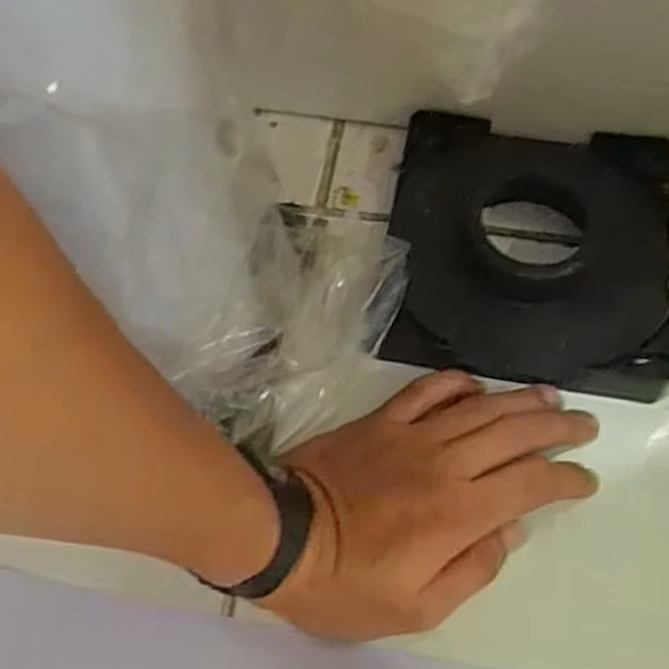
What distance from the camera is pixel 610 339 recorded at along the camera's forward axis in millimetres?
398

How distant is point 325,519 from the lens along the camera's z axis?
1.079 feet

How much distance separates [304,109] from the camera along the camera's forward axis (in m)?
0.479

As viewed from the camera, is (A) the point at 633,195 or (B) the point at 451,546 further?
(A) the point at 633,195

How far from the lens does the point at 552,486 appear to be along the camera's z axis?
1.160ft

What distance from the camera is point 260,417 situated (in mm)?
367

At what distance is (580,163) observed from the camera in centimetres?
44.7

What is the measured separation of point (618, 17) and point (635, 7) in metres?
0.013

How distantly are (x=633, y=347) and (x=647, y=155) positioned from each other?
0.381ft

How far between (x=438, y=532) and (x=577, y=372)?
12.1cm

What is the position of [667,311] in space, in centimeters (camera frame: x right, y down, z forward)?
(16.4, -1.1, 39.8)

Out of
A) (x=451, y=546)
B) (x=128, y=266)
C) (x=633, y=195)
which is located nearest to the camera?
(x=128, y=266)

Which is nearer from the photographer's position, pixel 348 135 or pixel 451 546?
pixel 451 546

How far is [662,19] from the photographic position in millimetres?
576

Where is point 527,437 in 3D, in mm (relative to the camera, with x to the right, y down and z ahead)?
(87, 46, 362)

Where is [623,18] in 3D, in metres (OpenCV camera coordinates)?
(0.206, -0.225, 0.573)

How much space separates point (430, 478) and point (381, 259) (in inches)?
4.33

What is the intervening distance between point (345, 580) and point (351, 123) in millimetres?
276

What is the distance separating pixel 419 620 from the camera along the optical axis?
0.330 m

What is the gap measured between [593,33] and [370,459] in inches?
15.66

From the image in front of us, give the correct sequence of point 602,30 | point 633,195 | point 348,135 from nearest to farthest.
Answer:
point 633,195
point 348,135
point 602,30

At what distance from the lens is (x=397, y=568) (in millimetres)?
324

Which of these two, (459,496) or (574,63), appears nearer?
(459,496)
